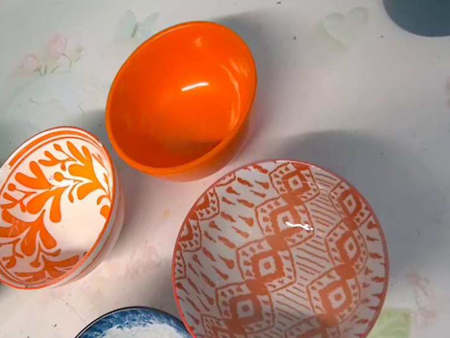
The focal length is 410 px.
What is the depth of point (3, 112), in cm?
42.9
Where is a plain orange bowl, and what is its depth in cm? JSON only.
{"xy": [186, 82], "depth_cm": 32.4}
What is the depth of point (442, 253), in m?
0.252
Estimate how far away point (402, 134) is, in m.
0.282
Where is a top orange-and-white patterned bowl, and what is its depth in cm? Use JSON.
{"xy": [52, 208], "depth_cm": 33.3}
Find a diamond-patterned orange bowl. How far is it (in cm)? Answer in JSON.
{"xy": [280, 254], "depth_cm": 27.6}
